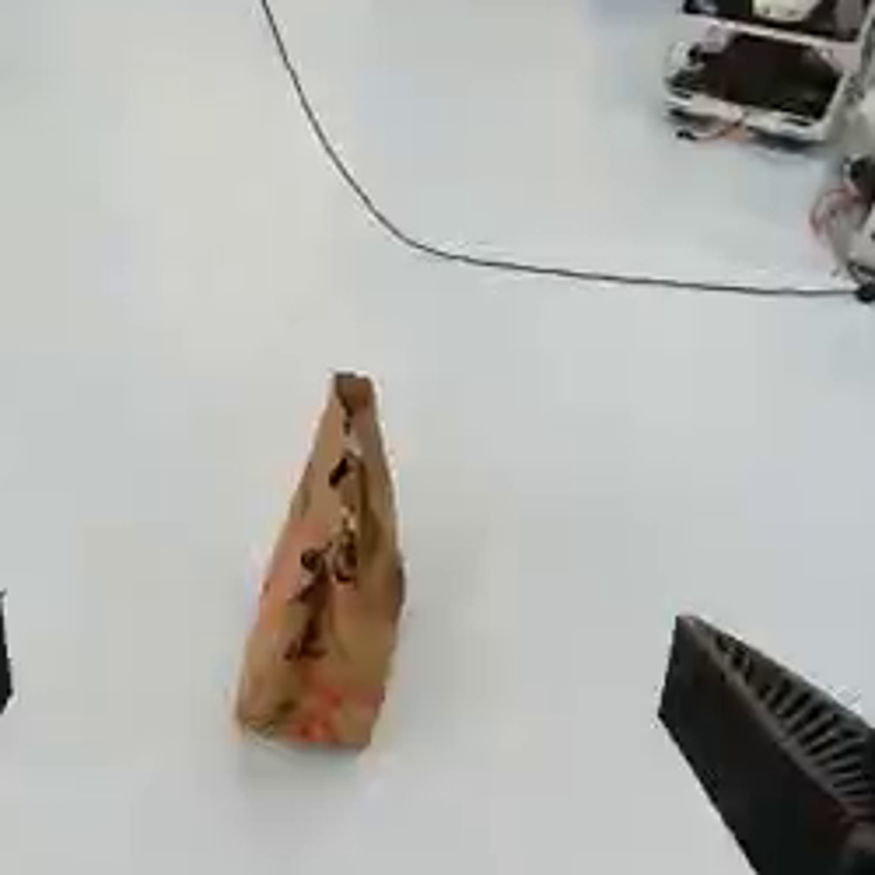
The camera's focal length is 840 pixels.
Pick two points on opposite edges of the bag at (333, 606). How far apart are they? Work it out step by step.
Physical size ~ 41.6 cm
Edge pixels: (294, 743), (383, 433)
Size in the image = sqrt((383 - 294)**2 + (743 - 433)**2) = 323 px
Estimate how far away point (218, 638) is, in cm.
119.8
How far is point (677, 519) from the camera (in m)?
1.394
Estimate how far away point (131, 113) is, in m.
2.743
